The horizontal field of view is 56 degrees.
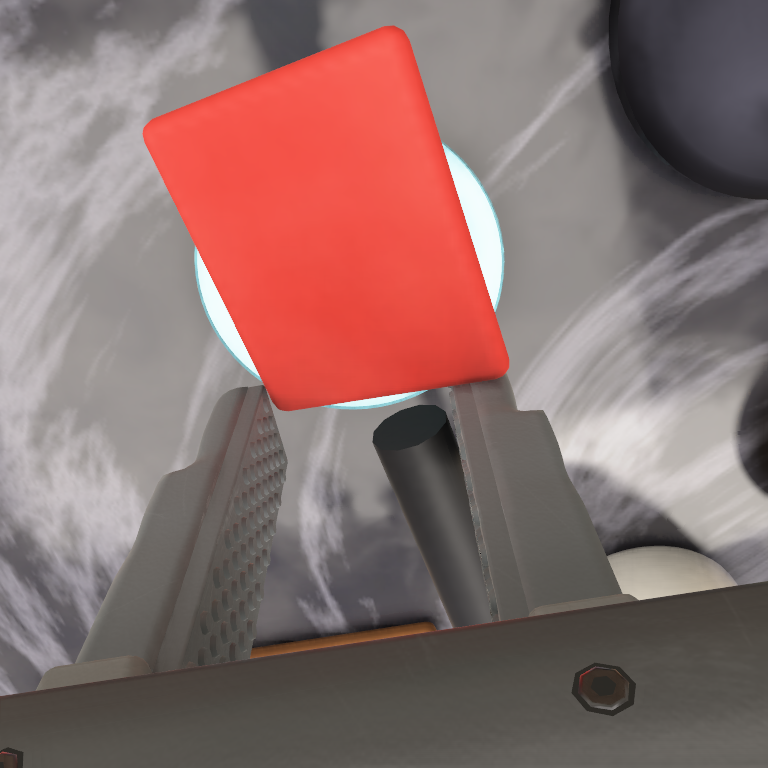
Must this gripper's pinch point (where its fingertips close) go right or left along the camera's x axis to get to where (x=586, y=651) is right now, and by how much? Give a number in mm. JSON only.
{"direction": "right", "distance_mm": 21}

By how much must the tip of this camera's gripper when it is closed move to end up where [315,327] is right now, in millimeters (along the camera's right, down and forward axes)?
(-8, -15, -20)

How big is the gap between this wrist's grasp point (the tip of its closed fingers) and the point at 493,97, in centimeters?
14.1

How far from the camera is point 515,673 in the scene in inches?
2.32

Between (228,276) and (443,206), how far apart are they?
0.043 metres

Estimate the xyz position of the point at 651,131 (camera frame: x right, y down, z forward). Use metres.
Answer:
(0.088, -0.083, 0.237)

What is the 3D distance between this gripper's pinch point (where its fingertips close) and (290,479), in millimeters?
167

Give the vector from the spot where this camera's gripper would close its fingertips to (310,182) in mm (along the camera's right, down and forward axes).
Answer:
(-8, -38, -35)

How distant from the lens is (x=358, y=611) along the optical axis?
13.67 inches

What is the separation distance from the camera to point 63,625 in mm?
349

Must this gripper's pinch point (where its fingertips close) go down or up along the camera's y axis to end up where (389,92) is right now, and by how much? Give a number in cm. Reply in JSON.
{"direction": "up", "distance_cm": 4.8}

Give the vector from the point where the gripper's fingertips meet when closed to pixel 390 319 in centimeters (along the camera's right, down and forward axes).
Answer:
(0.5, -1.6, -2.6)

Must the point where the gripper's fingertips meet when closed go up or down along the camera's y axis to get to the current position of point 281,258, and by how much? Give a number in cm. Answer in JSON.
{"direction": "up", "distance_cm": 2.7}

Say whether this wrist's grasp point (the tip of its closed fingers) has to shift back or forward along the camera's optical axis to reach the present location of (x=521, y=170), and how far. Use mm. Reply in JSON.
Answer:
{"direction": "forward", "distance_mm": 101}

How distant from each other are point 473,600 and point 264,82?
11.1 cm

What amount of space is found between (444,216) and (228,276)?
43mm

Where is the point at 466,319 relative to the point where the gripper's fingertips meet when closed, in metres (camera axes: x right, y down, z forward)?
(0.018, -0.016, -0.031)

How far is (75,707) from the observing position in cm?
6.5

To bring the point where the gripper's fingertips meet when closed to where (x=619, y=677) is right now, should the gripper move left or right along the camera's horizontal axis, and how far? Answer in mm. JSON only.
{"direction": "right", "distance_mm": 23}

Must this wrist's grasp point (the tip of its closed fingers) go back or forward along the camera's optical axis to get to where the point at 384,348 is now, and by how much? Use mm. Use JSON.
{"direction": "back", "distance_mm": 22}
